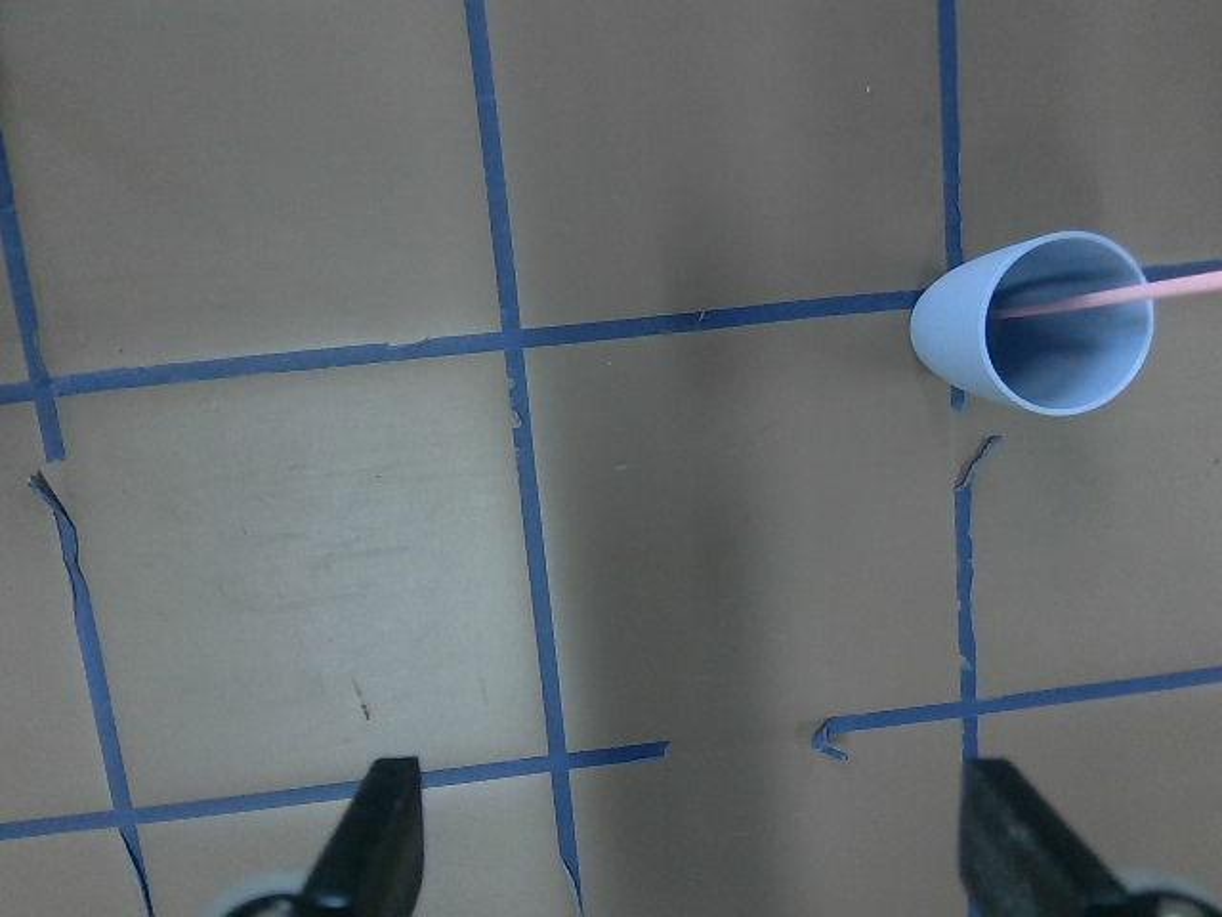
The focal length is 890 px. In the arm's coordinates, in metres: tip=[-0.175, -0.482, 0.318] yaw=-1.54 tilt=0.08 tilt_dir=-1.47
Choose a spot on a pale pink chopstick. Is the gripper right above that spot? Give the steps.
Pale pink chopstick: at (1190, 285)
Spot straight below the gripper: (594, 506)
Offset right in the picture ≈ 0.255 m
Offset up in the picture ≈ 0.103 m
Picture right, in the arm's axes = (cos(yaw), sin(yaw)) = (cos(-1.54), sin(-1.54)) = (0.031, -1.000)
Picture up, in the arm's axes = (-sin(yaw), cos(yaw)) = (1.000, 0.031)
Move = offset right × picture right + offset up × picture up = 0.255 × (0.031, -1.000) + 0.103 × (1.000, 0.031) = (0.111, -0.252) m
New position = tip + move = (-0.175, -0.482) + (0.111, -0.252) = (-0.064, -0.734) m
Distance to move = √(0.111² + (-0.252)²) = 0.275 m
Lined up (within 0.02 m)? 0.275 ≥ 0.02, so no
